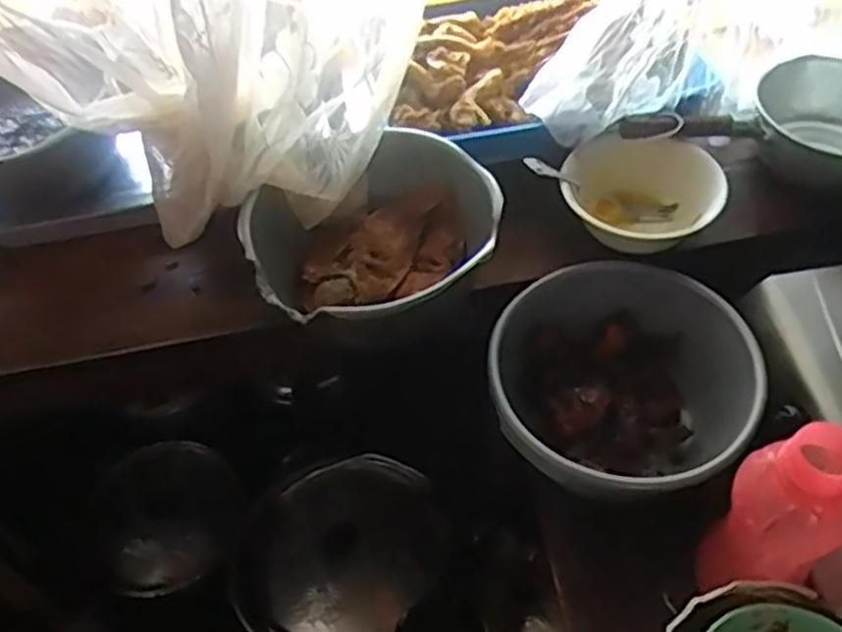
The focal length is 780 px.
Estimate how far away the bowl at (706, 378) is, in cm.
75.0
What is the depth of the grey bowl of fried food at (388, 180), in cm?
73.2
